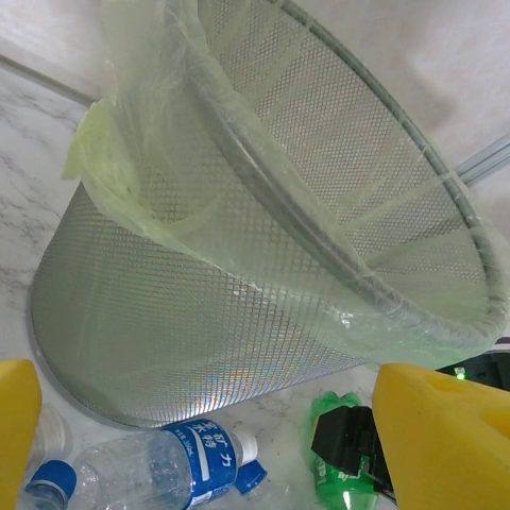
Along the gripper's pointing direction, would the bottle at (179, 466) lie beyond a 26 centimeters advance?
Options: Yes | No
No
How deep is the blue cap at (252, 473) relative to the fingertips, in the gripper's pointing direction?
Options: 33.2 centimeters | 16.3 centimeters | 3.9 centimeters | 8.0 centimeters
16.3 centimeters
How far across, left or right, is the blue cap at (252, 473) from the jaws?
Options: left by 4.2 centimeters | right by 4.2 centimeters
right by 4.2 centimeters
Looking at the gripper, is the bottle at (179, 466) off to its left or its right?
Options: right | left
left
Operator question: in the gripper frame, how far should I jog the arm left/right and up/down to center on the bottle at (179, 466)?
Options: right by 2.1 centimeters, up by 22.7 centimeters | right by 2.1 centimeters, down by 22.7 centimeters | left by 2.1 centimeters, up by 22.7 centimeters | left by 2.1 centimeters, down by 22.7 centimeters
left by 2.1 centimeters, down by 22.7 centimeters
